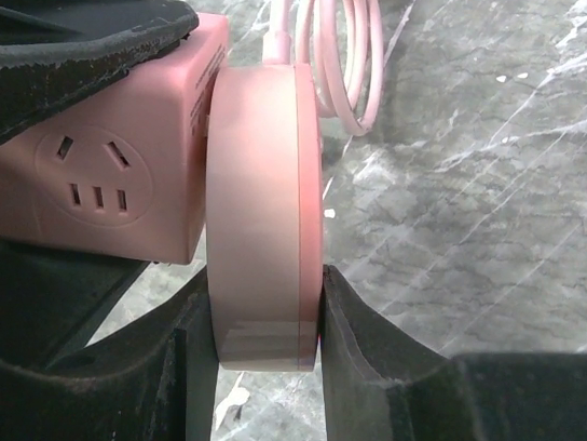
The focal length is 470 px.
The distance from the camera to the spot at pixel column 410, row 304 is 10.0 in.
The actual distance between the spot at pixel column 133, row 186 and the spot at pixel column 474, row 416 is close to 4.0 in.
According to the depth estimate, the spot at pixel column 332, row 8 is 7.9 in from the camera.
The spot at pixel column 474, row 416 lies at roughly 1.3 in from the camera.
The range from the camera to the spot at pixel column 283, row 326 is 4.7 in.
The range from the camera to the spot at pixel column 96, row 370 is 2.7 in.
